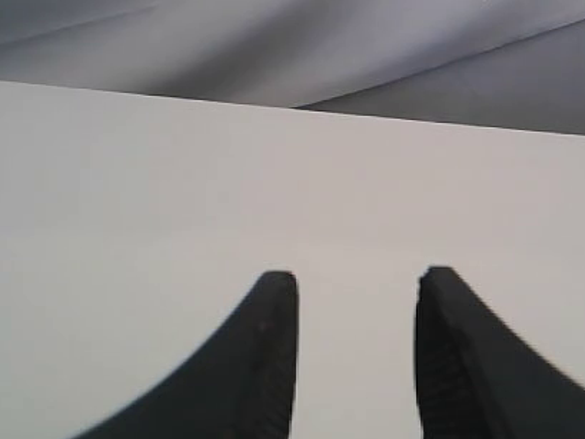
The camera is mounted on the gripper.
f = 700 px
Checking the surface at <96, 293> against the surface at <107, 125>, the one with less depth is the surface at <96, 293>.
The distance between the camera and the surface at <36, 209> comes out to 52.0 centimeters.
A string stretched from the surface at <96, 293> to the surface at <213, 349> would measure 37.3 centimeters.
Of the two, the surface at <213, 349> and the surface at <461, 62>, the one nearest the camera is the surface at <213, 349>.
